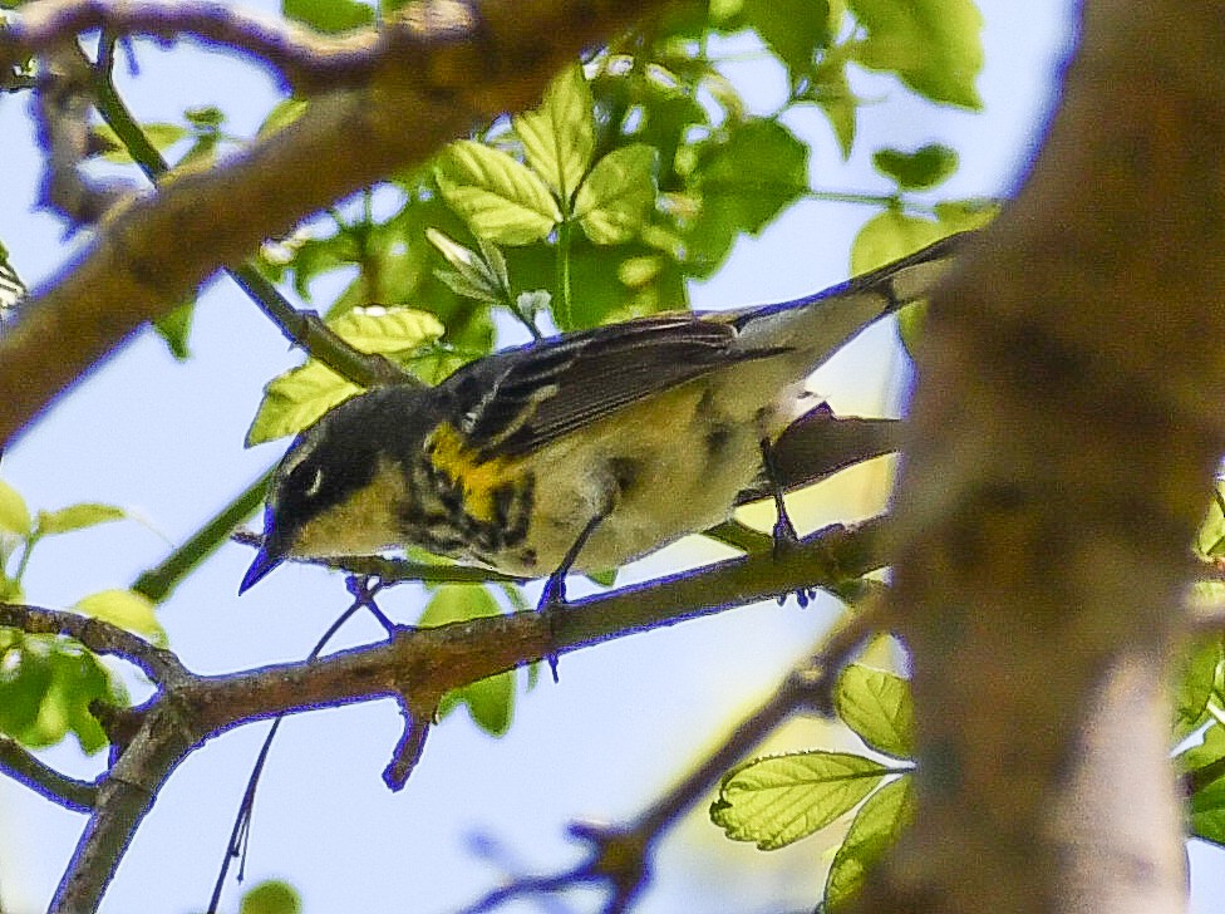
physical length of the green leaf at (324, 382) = 3.5 centimeters
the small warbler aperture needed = 4.4 centimeters
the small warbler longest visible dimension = 13.5 centimeters
